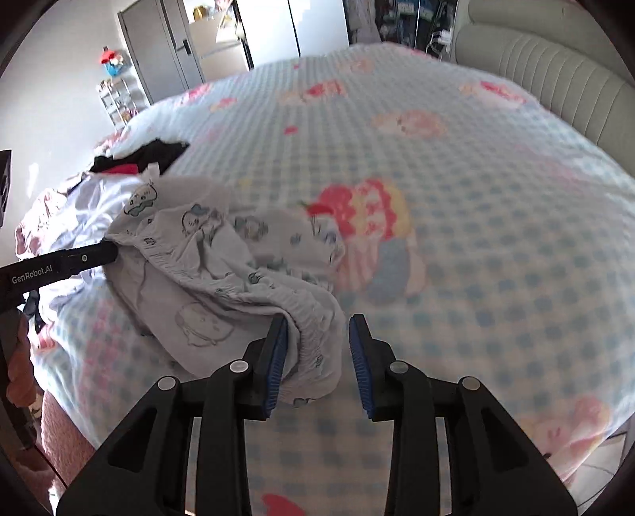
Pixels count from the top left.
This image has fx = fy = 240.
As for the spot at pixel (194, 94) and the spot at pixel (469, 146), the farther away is the spot at pixel (194, 94).
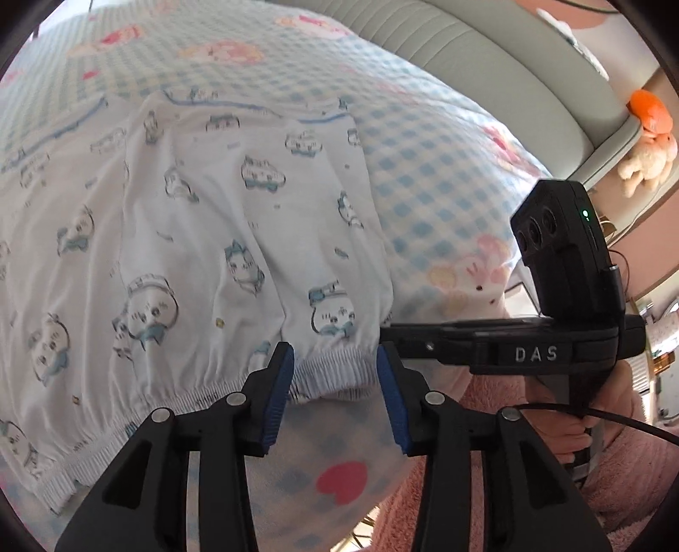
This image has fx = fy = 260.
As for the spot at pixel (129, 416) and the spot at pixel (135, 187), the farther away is the spot at pixel (135, 187).
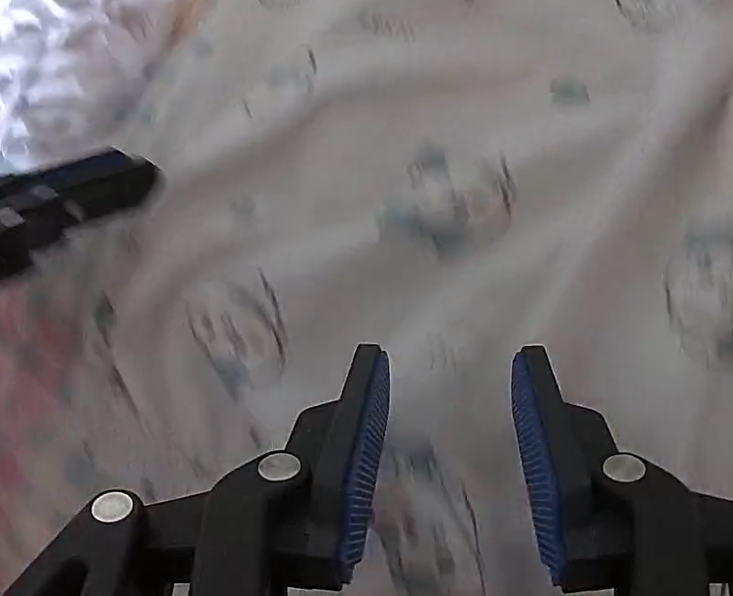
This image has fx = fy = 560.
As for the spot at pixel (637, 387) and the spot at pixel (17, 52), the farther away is the spot at pixel (17, 52).
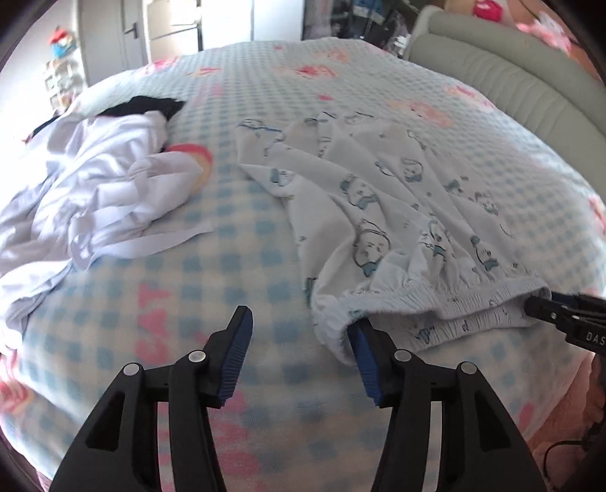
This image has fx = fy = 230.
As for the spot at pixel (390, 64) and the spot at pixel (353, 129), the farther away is the spot at pixel (390, 64).
